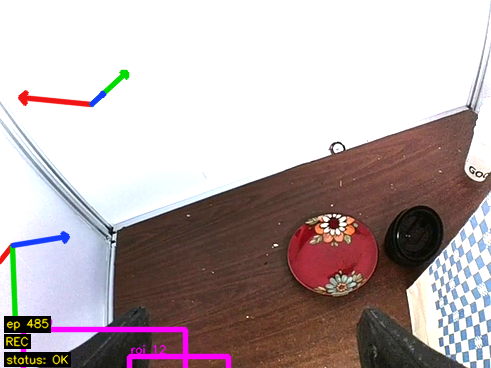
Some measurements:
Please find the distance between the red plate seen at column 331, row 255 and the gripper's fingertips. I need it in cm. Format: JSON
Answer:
{"value_cm": 36}
